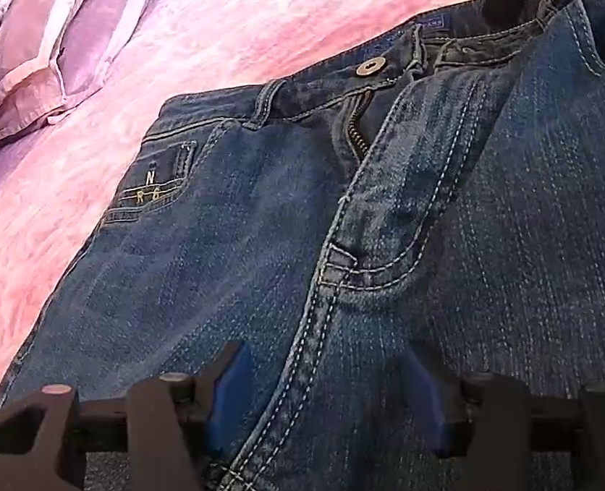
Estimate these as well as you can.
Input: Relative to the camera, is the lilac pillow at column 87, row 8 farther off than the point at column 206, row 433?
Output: yes
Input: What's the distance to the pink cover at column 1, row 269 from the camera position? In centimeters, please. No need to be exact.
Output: 45 cm
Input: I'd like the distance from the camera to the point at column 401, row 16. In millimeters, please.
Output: 348 mm
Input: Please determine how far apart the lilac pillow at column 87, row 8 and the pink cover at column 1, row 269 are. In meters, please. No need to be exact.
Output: 0.49 m
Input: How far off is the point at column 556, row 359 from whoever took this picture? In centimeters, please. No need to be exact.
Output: 13 cm
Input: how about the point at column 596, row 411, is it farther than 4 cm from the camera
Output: yes
